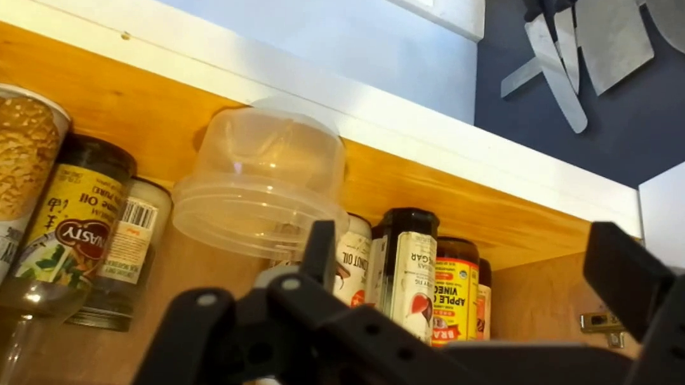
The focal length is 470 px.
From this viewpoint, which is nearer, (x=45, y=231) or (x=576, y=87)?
(x=45, y=231)

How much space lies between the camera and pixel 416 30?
2.612ft

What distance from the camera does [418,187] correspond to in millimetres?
387

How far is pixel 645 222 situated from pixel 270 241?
338 millimetres

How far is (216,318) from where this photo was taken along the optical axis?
10.5 cm

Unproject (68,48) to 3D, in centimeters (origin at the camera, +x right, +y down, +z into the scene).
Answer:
(-15.8, -8.4, 27.9)

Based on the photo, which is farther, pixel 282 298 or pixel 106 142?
pixel 106 142

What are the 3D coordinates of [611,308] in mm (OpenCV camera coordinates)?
(83, 36, 140)

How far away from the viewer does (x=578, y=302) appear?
0.468 metres

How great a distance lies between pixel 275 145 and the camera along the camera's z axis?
291 millimetres

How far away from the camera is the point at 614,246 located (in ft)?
0.450

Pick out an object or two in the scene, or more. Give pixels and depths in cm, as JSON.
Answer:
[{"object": "shelf", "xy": [454, 214], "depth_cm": 43.5}, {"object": "bowl", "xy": [265, 172], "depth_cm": 28.4}]

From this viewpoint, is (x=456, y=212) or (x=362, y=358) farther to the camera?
(x=456, y=212)

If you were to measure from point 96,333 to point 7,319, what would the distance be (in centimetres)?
13.9

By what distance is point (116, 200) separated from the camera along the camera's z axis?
0.398 meters

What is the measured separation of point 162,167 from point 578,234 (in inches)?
15.56

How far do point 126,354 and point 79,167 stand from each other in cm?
21.0

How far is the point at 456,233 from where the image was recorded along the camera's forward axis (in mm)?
487
